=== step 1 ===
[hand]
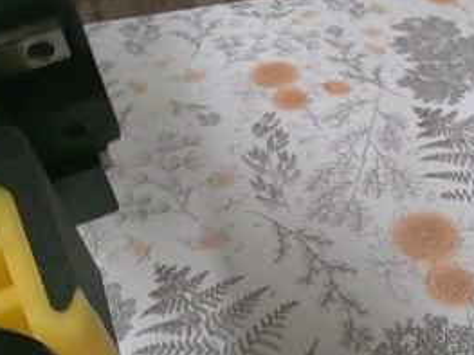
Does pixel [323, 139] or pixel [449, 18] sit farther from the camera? Pixel [449, 18]
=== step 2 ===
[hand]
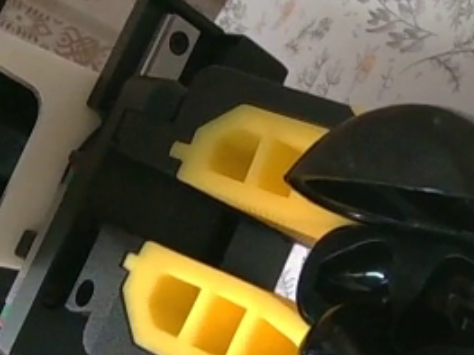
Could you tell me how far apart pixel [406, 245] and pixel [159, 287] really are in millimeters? Around 53 millimetres
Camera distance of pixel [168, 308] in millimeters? Around 142 millimetres
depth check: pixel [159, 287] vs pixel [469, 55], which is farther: Pixel [469, 55]
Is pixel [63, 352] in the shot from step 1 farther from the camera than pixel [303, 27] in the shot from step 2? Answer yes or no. No
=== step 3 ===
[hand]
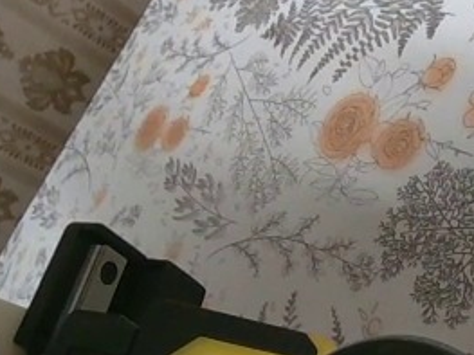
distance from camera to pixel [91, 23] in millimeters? Around 727 millimetres
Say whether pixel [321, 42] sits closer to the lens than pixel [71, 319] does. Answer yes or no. No
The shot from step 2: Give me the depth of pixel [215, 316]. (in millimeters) Around 136 millimetres
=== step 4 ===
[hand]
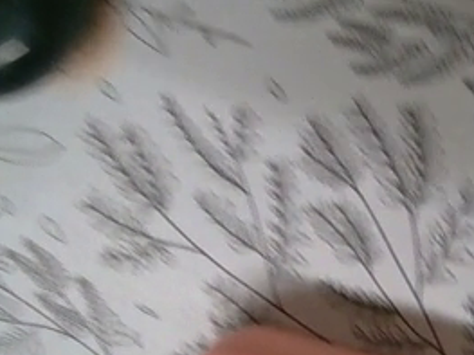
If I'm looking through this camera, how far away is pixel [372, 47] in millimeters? Around 133 millimetres
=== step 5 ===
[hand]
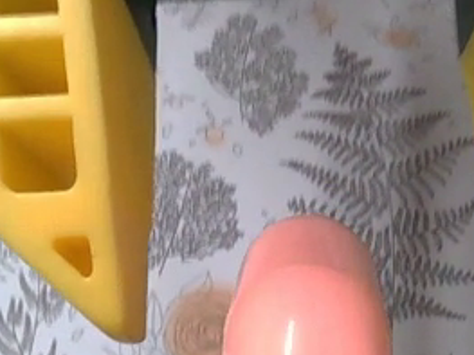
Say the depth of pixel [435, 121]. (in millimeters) Around 357 millimetres
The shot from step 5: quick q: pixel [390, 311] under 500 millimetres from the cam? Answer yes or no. Yes
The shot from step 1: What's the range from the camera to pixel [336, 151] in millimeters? Around 491 millimetres
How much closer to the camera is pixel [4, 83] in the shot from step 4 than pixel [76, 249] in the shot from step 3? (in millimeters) 36 millimetres
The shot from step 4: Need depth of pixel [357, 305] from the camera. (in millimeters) Around 146 millimetres
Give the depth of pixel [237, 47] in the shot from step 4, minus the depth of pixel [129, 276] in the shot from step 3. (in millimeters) -45 millimetres
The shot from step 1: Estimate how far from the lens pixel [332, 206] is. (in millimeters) Around 449 millimetres
